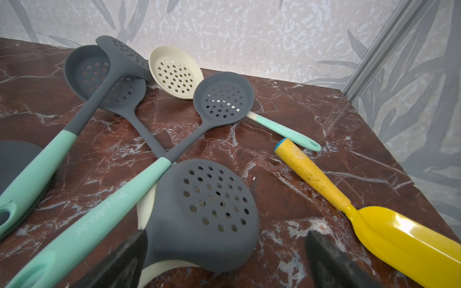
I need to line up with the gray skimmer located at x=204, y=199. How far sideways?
left by 0.018 meters

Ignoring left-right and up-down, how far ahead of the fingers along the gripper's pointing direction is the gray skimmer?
about 0.039 meters

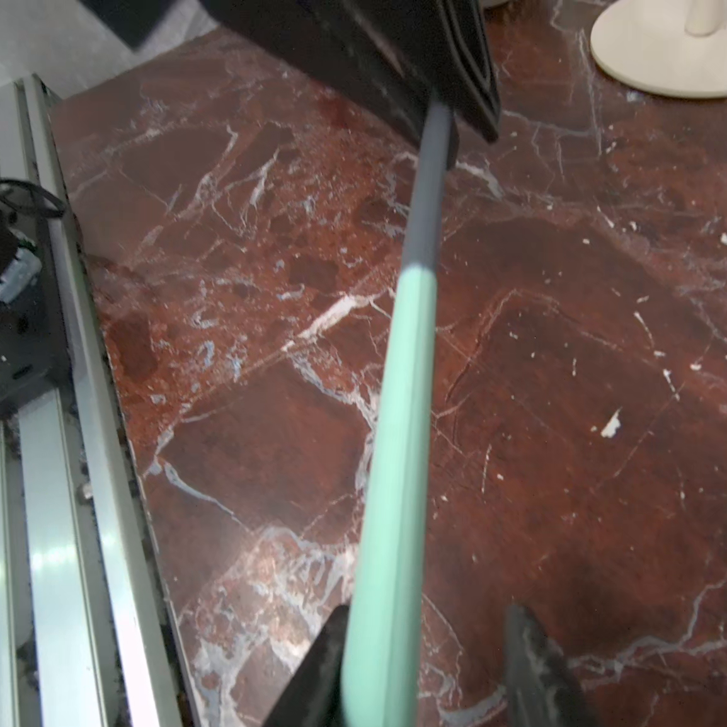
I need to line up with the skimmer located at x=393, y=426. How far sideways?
left by 0.007 meters

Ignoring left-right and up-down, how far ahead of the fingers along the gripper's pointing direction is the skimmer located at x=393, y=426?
about 0.005 meters

